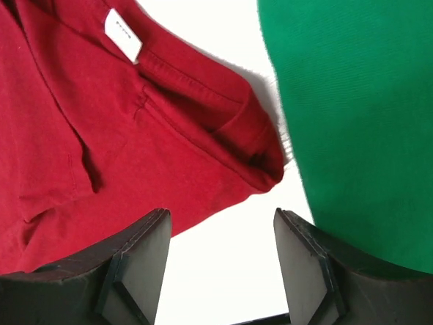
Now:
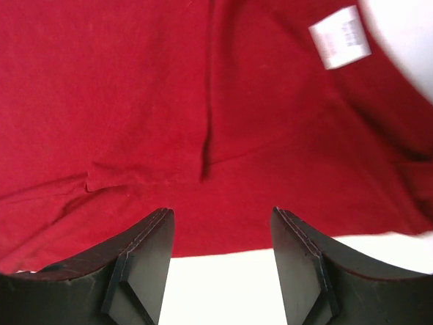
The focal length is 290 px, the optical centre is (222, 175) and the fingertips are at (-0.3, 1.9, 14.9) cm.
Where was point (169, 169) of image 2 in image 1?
[70, 187]
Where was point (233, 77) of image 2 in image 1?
[73, 95]
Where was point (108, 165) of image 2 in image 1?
[30, 196]
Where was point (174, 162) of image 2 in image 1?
[71, 180]
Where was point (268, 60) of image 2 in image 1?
[90, 71]
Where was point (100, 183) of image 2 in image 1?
[29, 212]
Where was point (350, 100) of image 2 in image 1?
[156, 85]
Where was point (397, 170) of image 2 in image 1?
[217, 136]
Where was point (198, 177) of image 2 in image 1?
[90, 187]
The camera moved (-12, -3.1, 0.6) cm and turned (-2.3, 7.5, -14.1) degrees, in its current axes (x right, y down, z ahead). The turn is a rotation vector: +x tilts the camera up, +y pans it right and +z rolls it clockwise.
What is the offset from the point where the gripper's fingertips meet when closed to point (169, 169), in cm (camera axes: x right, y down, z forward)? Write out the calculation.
In image 1: (70, 187)
Lens distortion: small
With the camera's turn undone = (70, 187) rotated by (2.3, -7.5, 14.1) degrees = (21, 130)
Disparity in x = 21 − 169 = -148 px
Pixels from centre = 21 − 222 = -201 px
Depth = (focal length × move right − pixels from centre × move ahead) / disparity = (290 × (-12) − (-201) × 0.6) / (-148) = (-3480 − (-120.6)) / (-148) = -3359.4 / (-148) = 22.7 cm
Right of the camera = (x − centre x) × depth / focal length = (169 − 222) × 22.7 / 290 = -4.1 cm
Down from the camera = (y − centre y) × depth / focal length = (169 − 175) × 22.7 / 290 = -0.5 cm
Offset = (right, down, depth) − fingertips = (-4.1, -0.5, 22.7) − (-0.3, 1.9, 14.9) = (-3.8, -2.4, 7.8) cm
Between the fingers? no
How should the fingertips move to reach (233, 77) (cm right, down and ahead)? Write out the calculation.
In image 1: (73, 95)
Lens distortion: small
With the camera's turn undone = (73, 95) rotated by (2.3, -7.5, 14.1) degrees = (48, 34)
Disparity in x = 48 − 233 = -185 px
Pixels from centre = 48 − 222 = -174 px
Depth = (focal length × move right − pixels from centre × move ahead) / disparity = (290 × (-12) − (-174) × 0.6) / (-185) = (-3480 − (-104.4)) / (-185) = -3375.6 / (-185) = 18.2 cm
Right of the camera = (x − centre x) × depth / focal length = (233 − 222) × 18.2 / 290 = 0.7 cm
Down from the camera = (y − centre y) × depth / focal length = (77 − 175) × 18.2 / 290 = -6.2 cm
Offset = (right, down, depth) − fingertips = (0.7, -6.2, 18.2) − (-0.3, 1.9, 14.9) = (1.0, -8.1, 3.3) cm
Between the fingers? no
